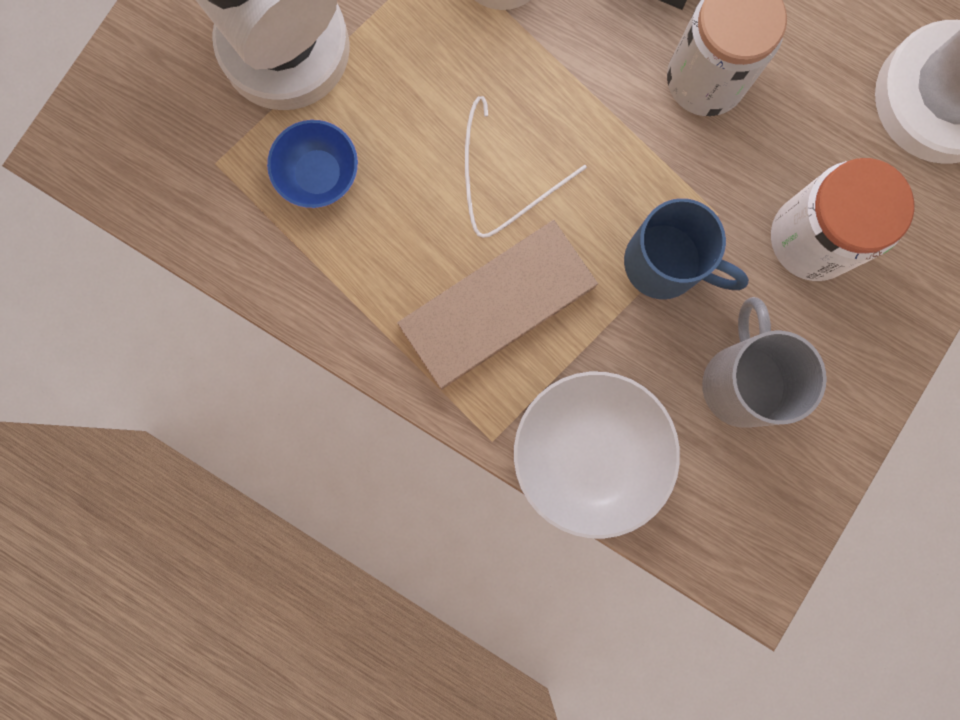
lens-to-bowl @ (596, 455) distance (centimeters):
87.7
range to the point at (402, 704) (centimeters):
109.5
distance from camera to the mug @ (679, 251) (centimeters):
89.4
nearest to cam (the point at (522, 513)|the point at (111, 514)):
point at (111, 514)
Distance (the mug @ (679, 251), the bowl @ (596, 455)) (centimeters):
21.3
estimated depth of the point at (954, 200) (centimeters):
90.8
